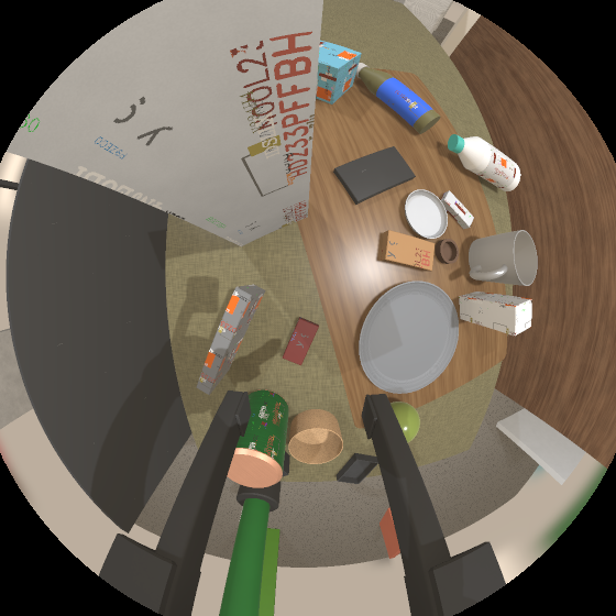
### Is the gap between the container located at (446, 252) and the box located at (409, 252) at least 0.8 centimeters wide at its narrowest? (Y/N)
Y

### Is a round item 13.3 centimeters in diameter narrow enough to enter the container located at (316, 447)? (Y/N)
N

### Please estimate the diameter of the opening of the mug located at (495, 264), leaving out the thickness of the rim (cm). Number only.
7.0

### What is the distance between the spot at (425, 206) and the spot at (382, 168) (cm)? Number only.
7.8

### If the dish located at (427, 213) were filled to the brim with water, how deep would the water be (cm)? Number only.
1.0

